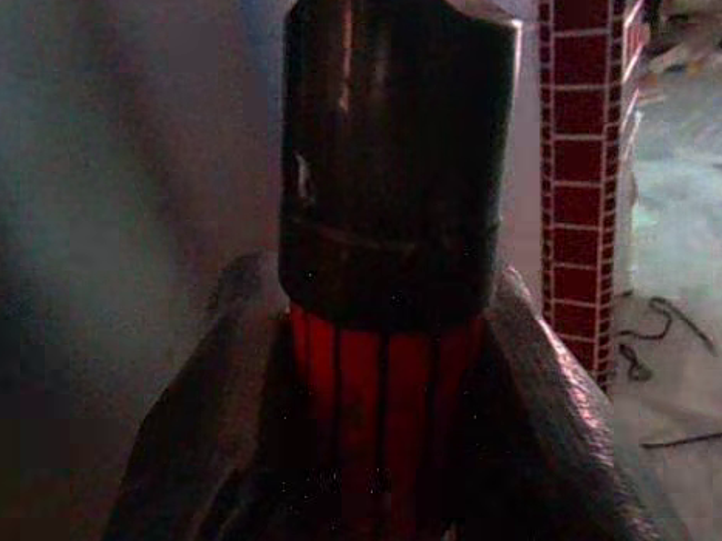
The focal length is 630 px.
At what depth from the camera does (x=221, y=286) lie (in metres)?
0.08

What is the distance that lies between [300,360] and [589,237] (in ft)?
2.06

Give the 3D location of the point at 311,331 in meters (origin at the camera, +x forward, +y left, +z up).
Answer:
(0.065, 0.005, -0.006)

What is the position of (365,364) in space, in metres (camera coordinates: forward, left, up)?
(0.064, 0.000, -0.009)

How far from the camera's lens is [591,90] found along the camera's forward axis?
0.57 metres

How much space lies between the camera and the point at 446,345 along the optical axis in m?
0.06

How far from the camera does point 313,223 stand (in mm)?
60

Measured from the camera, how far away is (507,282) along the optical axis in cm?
7.5

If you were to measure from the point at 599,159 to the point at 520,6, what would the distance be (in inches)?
6.31

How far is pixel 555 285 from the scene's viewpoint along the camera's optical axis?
698 millimetres

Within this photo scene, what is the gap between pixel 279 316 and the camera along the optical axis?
0.07 m

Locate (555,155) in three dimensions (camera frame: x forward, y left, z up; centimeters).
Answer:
(61.7, -18.8, 11.2)

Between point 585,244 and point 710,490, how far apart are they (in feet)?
1.75

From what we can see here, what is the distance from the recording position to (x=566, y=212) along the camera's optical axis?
2.117ft

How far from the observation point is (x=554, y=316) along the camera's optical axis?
2.360ft

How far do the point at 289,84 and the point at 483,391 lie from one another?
3.7 cm

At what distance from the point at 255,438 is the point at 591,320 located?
696 mm

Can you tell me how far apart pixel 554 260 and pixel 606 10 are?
0.846ft
